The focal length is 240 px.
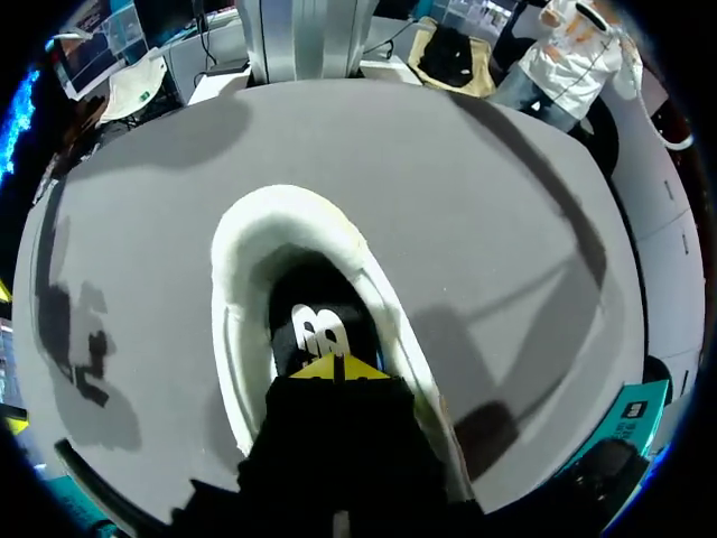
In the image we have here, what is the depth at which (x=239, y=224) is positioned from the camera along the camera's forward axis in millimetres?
61

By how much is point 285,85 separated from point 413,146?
19.7 cm

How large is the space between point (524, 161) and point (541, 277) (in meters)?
0.185

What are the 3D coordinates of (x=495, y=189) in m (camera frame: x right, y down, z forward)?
(0.168, -0.091, 0.227)

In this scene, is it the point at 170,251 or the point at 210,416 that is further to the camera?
the point at 170,251

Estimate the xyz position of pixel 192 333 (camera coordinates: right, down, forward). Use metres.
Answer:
(-0.124, 0.051, 0.151)

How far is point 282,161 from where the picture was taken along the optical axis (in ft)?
0.668

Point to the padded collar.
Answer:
[242, 263]

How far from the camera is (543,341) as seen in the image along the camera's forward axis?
0.596 feet

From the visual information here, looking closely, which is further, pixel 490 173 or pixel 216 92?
pixel 216 92

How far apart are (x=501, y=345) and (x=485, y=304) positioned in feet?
0.141

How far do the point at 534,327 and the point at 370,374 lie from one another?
0.690 feet

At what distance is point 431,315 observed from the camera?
0.177 m

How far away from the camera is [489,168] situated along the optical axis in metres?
0.237

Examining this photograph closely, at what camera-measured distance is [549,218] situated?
0.232 metres

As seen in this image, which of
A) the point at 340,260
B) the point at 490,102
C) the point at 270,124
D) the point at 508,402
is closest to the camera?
the point at 340,260

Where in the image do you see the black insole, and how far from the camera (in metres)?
(316, 327), 0.110 metres

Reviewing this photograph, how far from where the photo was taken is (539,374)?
171mm

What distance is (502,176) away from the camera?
0.237m
